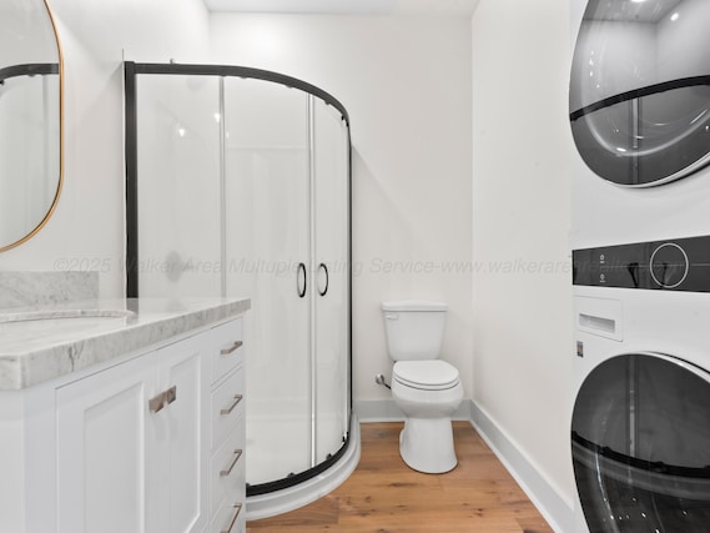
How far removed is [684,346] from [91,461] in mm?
916

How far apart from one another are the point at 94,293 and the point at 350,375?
139cm

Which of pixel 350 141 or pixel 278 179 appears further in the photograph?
pixel 350 141

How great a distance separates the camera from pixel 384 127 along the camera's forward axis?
2.40 meters

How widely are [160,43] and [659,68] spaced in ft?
6.66

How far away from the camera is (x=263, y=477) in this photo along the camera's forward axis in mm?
1576

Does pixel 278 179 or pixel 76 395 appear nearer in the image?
pixel 76 395

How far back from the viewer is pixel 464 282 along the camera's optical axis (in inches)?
94.6

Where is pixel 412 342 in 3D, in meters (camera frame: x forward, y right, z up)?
(2.20, 0.34, -0.45)

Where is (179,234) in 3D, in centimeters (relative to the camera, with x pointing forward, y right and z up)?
(160, -74, 14)

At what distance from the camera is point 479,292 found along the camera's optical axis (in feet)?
7.55

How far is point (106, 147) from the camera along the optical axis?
146 cm

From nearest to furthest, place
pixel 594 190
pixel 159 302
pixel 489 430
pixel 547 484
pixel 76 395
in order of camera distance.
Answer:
pixel 76 395 → pixel 594 190 → pixel 159 302 → pixel 547 484 → pixel 489 430

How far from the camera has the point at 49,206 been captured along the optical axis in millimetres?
1167

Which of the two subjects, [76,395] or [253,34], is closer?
[76,395]

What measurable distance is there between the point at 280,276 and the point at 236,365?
600mm

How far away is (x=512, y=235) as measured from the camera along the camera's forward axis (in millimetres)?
1825

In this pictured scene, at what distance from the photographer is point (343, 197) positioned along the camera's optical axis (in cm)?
201

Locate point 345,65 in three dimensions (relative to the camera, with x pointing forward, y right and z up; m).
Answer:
(2.39, -0.06, 1.28)

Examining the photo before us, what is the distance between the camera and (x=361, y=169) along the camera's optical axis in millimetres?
2389

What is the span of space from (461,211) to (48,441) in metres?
2.28

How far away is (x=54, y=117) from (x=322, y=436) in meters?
1.58

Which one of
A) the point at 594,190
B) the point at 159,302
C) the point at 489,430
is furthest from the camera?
the point at 489,430
